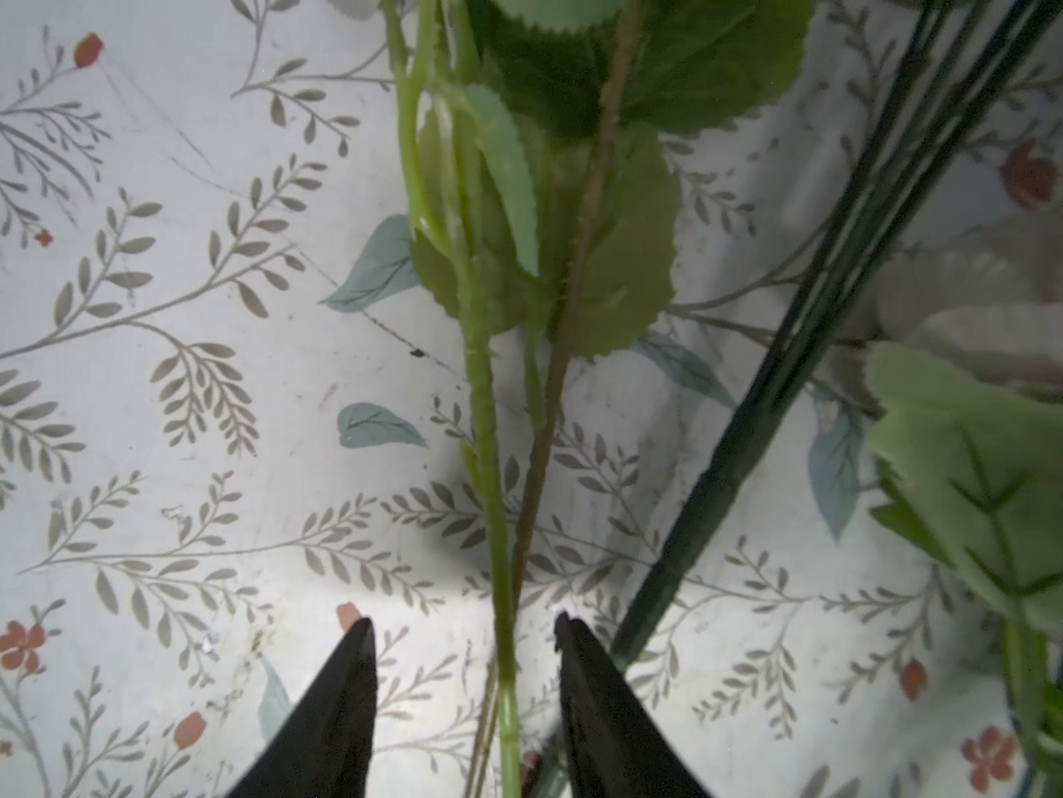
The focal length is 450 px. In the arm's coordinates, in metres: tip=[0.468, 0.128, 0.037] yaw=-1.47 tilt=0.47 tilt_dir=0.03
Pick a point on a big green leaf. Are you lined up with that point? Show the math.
Big green leaf: pixel (983, 463)
Where the gripper would land: (463, 592)
Error right in the image ≈ 0.104 m
Error up in the image ≈ 0.036 m
Image right, in the arm's axes = (cos(yaw), sin(yaw)) = (cos(-1.47), sin(-1.47)) = (0.101, -0.995)
Image up, in the arm's axes = (-sin(yaw), cos(yaw)) = (0.995, 0.101)
Move = error right × image right + error up × image up = 0.104 × (0.101, -0.995) + 0.036 × (0.995, 0.101) = (0.046, -0.100) m
Goal = tip + move = (0.468, 0.128) + (0.046, -0.100) = (0.514, 0.028) m
Distance to move = √(0.046² + (-0.100)²) = 0.110 m
Lined up (within 0.02 m)? 0.110 ≥ 0.02, so no
